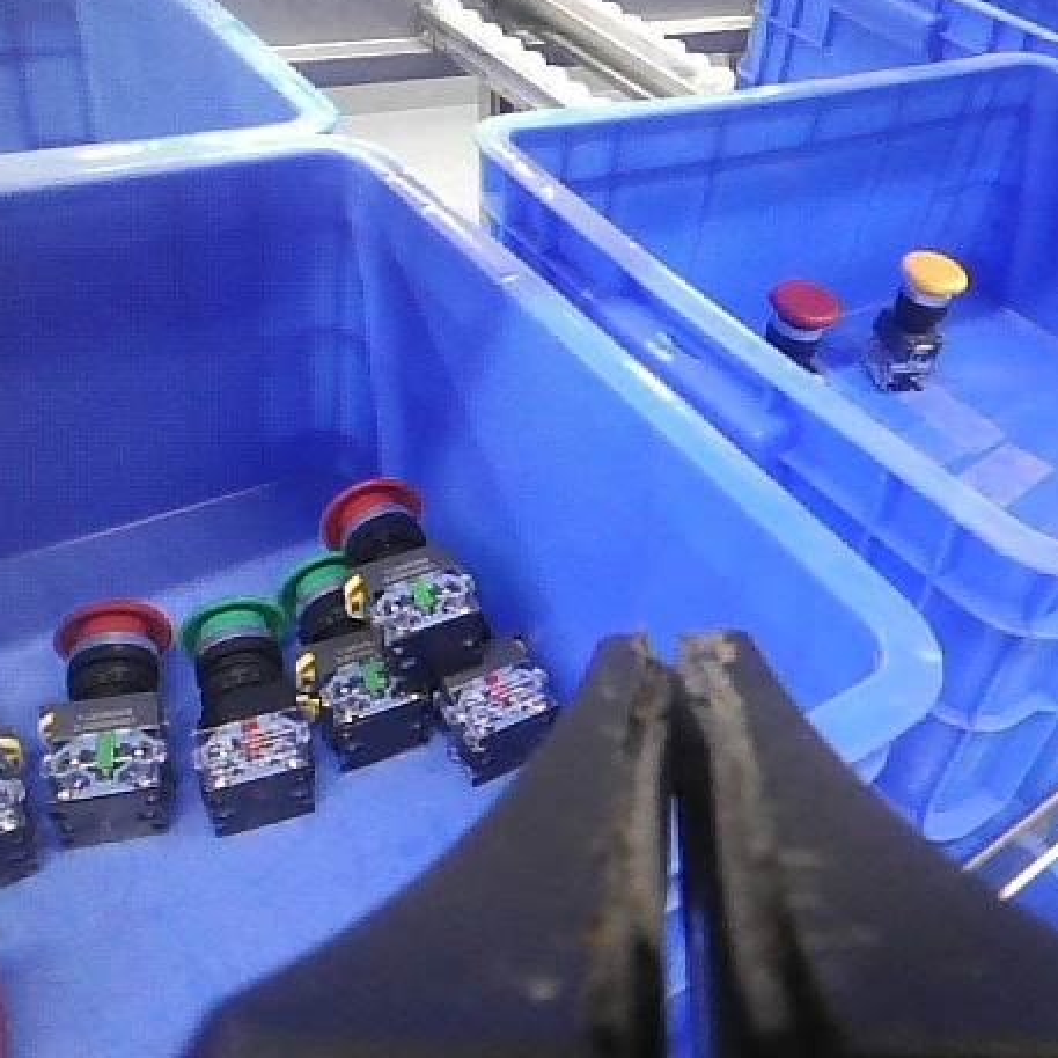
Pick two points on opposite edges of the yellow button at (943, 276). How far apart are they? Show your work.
Physical size: about 3.7 cm
Edge pixels: (904, 264), (968, 285)
Size in the image = sqrt((968 - 904)^2 + (285 - 264)^2) = 67 px
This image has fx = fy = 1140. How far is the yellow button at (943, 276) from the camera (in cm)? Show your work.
Distance from the camera = focal length * physical size / size in the image = 1140 * 3.7 / 67 = 63.0 cm
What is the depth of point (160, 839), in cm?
37.6
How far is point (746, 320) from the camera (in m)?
0.638
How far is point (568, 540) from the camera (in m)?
0.397
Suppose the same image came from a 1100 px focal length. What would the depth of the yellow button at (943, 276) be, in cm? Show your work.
Distance from the camera = focal length * physical size / size in the image = 1100 * 3.7 / 67 = 60.7 cm
